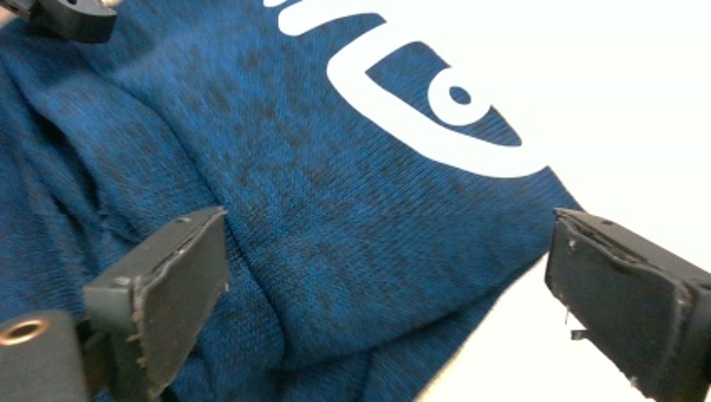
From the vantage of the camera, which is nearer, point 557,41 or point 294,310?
point 294,310

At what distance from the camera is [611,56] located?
0.191 metres

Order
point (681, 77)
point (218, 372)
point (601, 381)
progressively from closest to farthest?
point (218, 372) → point (601, 381) → point (681, 77)

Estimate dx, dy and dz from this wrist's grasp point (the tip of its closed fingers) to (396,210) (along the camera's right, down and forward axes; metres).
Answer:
(0.006, -0.003, 0.020)

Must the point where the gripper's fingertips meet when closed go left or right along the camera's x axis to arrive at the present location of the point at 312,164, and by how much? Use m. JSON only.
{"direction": "left", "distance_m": 0.024}

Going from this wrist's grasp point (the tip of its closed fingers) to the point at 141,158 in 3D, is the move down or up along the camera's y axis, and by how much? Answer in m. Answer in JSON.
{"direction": "up", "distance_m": 0.020}

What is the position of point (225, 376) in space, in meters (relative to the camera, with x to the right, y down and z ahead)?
(-0.036, 0.049, 0.100)

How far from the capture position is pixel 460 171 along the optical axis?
13.9 cm

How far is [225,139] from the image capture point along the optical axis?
0.135 m

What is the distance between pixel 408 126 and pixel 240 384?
108 millimetres

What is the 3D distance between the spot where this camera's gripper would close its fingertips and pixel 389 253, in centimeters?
2.0

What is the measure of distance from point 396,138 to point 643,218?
0.109 m

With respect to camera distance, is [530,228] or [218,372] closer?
[218,372]

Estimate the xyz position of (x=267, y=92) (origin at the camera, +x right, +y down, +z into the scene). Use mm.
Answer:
(-35, -43, 146)

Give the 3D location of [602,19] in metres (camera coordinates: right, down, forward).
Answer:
(0.139, -0.102, 0.203)

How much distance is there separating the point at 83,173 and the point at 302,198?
0.280 ft

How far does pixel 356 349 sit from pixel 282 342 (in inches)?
0.96

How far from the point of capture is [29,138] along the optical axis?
128 mm

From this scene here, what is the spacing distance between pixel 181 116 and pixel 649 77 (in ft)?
0.732

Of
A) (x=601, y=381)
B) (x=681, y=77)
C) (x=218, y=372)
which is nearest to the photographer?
(x=218, y=372)

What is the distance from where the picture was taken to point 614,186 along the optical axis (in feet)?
0.516

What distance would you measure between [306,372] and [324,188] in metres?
0.064

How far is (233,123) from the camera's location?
0.138 metres

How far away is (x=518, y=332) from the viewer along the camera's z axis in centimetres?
13.1

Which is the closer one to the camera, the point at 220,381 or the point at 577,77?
the point at 220,381

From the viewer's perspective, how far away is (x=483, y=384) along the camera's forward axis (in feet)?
0.406

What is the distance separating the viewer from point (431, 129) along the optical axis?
14.6cm
